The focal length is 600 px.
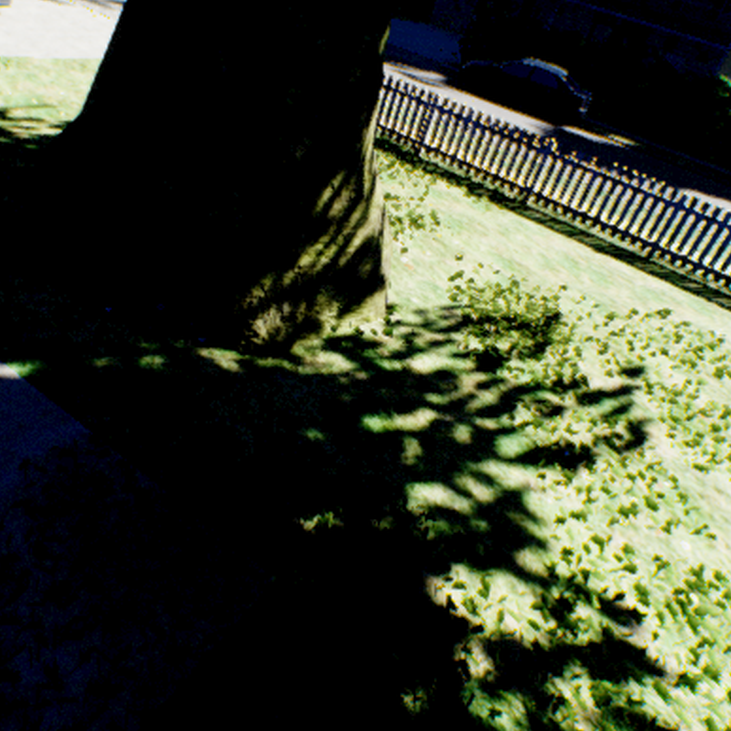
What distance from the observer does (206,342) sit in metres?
5.45

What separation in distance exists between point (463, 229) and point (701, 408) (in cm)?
438

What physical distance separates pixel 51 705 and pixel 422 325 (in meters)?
4.87

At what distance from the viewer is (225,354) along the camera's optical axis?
212 inches

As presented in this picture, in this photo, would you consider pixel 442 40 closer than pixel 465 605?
No

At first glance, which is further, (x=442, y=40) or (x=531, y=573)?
(x=442, y=40)

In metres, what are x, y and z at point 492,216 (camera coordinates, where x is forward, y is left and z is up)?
(10.72, -2.27, 2.72)

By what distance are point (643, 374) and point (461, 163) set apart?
6576 millimetres

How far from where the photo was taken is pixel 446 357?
6.45 m

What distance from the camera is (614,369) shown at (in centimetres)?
736

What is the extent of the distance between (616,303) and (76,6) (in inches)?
621

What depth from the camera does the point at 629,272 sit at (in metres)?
10.4

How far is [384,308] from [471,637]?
145 inches

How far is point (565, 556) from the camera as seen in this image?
4.66 m

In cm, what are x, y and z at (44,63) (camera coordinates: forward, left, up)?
(1054, 600, 566)

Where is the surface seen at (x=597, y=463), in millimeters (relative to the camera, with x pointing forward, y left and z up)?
(5761, -2127, -866)

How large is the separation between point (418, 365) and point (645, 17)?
39.2 meters

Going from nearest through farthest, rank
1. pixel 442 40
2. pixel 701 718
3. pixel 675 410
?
pixel 701 718, pixel 675 410, pixel 442 40

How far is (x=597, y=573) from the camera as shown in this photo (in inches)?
181

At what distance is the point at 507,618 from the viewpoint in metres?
4.14

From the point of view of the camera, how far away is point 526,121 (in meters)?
20.0

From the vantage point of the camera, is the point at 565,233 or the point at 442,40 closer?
the point at 565,233

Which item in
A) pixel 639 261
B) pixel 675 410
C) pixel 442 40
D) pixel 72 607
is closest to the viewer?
pixel 72 607
